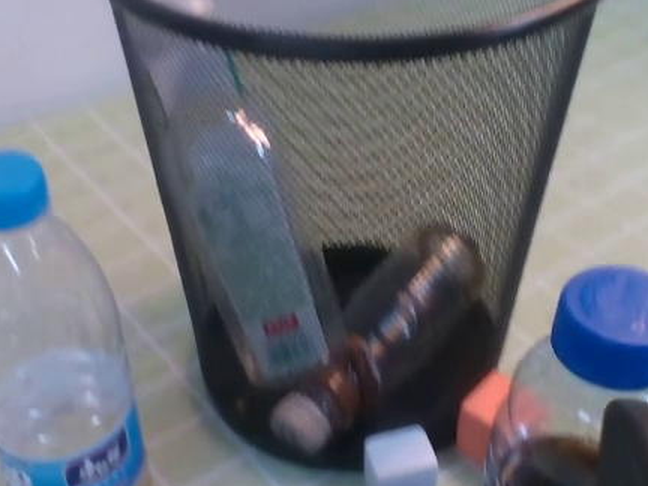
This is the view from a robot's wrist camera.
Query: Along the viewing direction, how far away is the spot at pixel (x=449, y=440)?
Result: 497 millimetres.
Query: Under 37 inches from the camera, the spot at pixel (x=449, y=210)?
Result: Yes.
